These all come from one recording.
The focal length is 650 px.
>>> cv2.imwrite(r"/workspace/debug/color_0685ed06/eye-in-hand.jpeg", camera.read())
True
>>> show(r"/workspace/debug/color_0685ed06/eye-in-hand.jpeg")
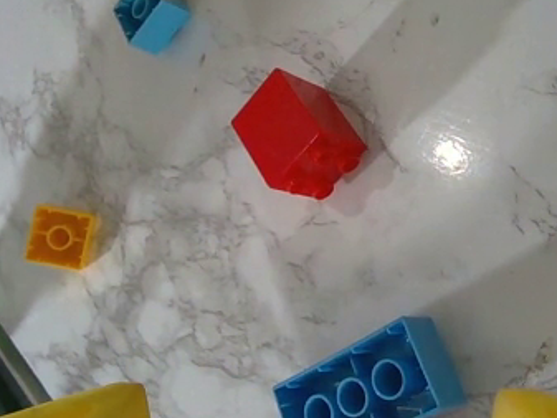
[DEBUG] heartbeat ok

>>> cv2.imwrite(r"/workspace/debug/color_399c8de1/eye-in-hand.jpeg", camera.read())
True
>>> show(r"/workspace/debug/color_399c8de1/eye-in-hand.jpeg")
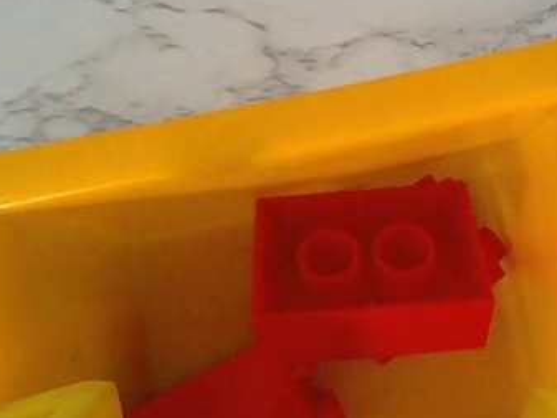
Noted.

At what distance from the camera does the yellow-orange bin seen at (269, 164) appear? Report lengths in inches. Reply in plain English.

The depth of the yellow-orange bin seen at (269, 164) is 4.3 inches.

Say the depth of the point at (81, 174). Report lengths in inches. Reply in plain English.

Relative to the camera, the point at (81, 174) sits at a depth of 4.4 inches.

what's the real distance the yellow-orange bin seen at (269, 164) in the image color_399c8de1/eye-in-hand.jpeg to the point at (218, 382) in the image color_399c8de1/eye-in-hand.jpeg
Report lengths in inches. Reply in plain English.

The 3D distance between the yellow-orange bin seen at (269, 164) in the image color_399c8de1/eye-in-hand.jpeg and the point at (218, 382) in the image color_399c8de1/eye-in-hand.jpeg comes to 2.4 inches.

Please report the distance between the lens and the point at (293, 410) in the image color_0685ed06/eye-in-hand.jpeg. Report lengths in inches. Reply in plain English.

Measured from the camera, the point at (293, 410) in the image color_0685ed06/eye-in-hand.jpeg is 9.5 inches away.

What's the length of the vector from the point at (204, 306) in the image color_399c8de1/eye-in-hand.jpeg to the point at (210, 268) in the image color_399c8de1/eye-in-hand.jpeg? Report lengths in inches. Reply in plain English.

The distance separating the point at (204, 306) in the image color_399c8de1/eye-in-hand.jpeg and the point at (210, 268) in the image color_399c8de1/eye-in-hand.jpeg is roughly 0.4 inches.

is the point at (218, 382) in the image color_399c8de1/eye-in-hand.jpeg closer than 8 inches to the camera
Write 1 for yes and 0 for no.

1

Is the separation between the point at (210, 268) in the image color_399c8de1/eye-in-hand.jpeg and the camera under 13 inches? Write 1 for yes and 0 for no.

1

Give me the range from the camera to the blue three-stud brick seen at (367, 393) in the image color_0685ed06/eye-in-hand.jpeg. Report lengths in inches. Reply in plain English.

From the look of it, the blue three-stud brick seen at (367, 393) in the image color_0685ed06/eye-in-hand.jpeg is 8.7 inches from the camera.

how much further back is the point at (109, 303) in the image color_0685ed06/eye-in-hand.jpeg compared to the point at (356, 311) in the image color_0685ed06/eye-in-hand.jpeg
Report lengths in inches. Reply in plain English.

How much farther the point at (109, 303) in the image color_0685ed06/eye-in-hand.jpeg is than the point at (356, 311) in the image color_0685ed06/eye-in-hand.jpeg from the camera: 4.1 inches.

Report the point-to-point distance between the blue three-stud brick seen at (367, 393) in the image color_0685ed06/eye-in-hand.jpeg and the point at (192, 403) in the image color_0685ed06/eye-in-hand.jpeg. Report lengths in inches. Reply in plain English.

The 3D distance between the blue three-stud brick seen at (367, 393) in the image color_0685ed06/eye-in-hand.jpeg and the point at (192, 403) in the image color_0685ed06/eye-in-hand.jpeg comes to 4.5 inches.

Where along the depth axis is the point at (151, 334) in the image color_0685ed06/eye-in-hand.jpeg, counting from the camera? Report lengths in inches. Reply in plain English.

The image puts the point at (151, 334) in the image color_0685ed06/eye-in-hand.jpeg at a depth of 13.2 inches.

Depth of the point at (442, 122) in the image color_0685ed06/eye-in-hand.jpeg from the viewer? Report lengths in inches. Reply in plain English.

The camera is separated from the point at (442, 122) in the image color_0685ed06/eye-in-hand.jpeg by 9.5 inches.

